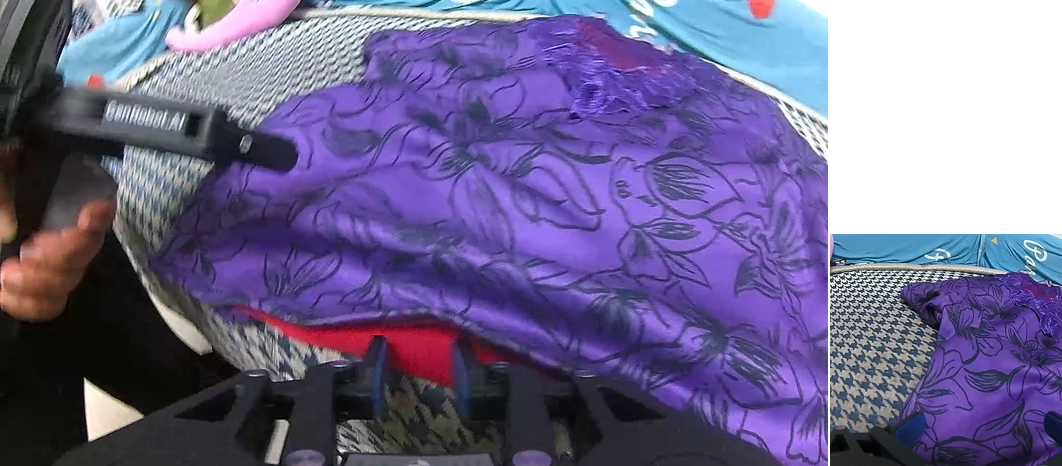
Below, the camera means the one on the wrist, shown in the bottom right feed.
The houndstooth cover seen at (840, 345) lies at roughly 26.7 centimeters from the camera.
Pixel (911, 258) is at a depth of 51.3 centimeters.
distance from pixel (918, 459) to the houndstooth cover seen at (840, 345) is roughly 25.5 centimeters
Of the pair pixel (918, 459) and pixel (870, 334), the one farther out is pixel (870, 334).
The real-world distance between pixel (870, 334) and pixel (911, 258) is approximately 32.5 centimeters.
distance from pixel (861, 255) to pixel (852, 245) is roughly 5.4 centimeters
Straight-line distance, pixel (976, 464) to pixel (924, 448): 4.6 centimeters.
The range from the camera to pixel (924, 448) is 15.3 centimeters.
